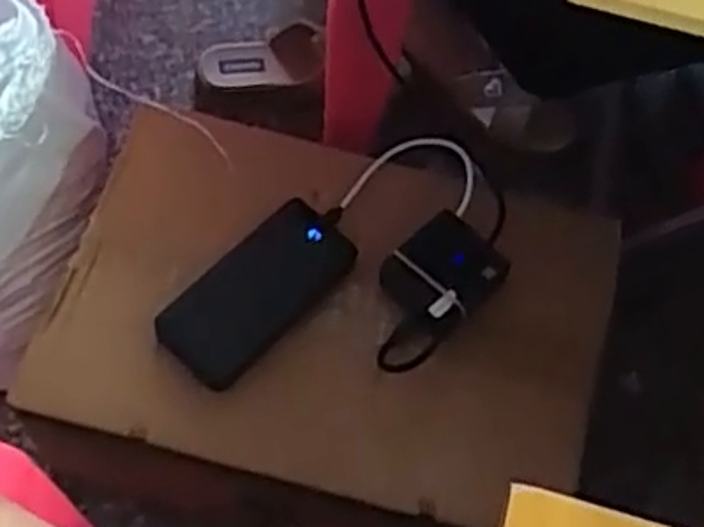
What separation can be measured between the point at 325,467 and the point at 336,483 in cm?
1.4

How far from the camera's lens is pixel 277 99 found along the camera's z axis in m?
1.064

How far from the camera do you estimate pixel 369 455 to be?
74.7cm

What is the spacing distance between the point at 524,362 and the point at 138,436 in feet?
0.937

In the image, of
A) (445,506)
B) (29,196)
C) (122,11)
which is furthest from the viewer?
(122,11)

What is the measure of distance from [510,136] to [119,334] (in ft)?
1.636

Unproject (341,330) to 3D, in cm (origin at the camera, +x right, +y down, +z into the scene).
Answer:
(-0.8, 5.1, 78.8)

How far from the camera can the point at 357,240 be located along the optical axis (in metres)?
0.819

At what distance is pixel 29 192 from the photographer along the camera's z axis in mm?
864

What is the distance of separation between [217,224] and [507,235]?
23.1 cm

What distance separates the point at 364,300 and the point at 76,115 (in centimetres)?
31.4

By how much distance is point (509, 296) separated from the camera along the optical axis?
2.593 feet

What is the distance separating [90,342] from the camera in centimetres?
76.2

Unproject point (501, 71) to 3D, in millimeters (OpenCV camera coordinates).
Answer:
(156, -200, 1051)

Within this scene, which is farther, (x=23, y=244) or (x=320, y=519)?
(x=23, y=244)

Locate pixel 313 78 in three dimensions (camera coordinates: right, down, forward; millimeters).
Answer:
(-40, -193, 1058)

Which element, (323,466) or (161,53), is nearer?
(323,466)

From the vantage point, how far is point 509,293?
79.1 centimetres

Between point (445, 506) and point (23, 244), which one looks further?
point (23, 244)

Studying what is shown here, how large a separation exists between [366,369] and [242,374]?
0.092 metres

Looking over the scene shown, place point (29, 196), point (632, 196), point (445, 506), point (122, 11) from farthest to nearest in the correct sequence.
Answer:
point (122, 11)
point (632, 196)
point (29, 196)
point (445, 506)

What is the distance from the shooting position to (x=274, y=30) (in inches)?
44.79

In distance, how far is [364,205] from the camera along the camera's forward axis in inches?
32.74
